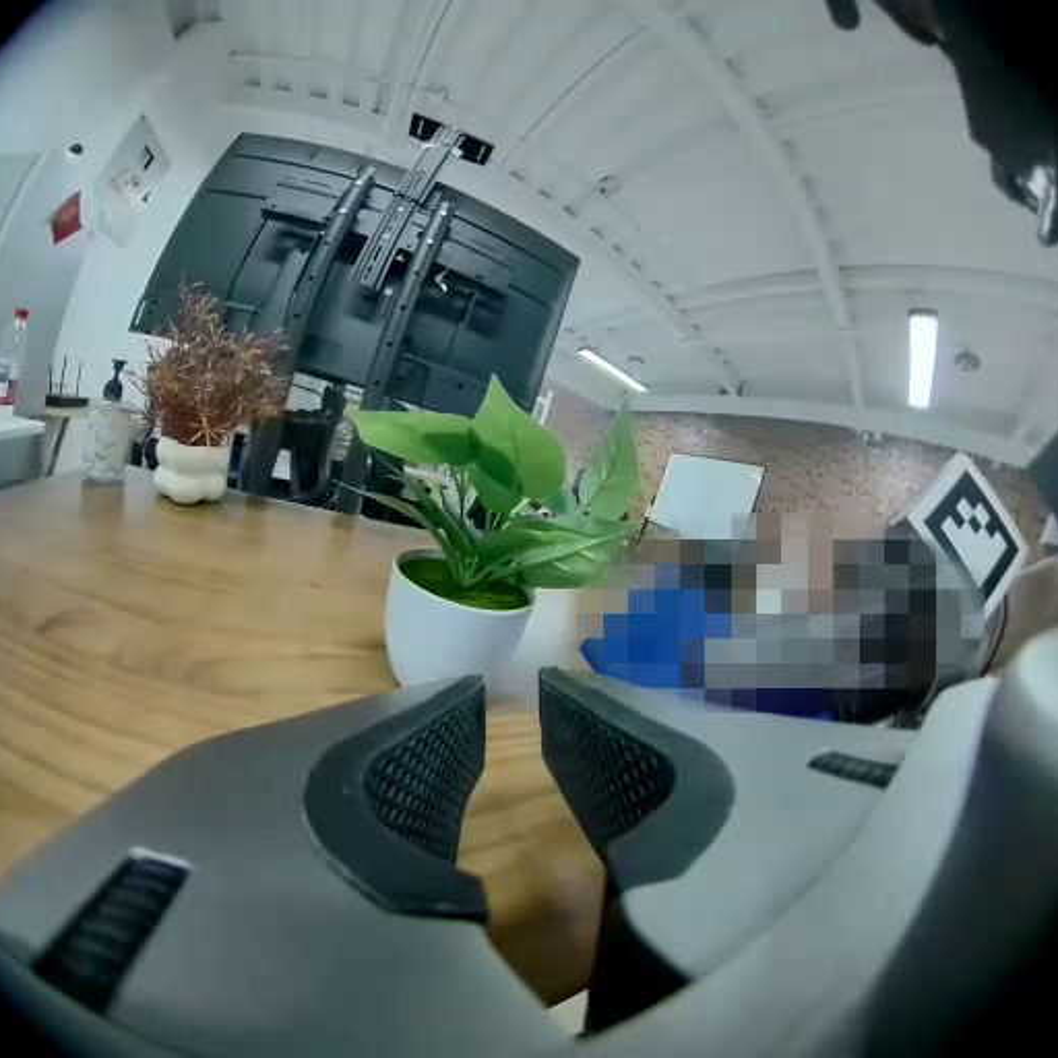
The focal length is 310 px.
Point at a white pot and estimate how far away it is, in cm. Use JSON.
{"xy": [437, 637], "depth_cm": 16.4}
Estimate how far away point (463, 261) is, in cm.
63.5
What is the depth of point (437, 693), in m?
0.094
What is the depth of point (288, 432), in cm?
140.1
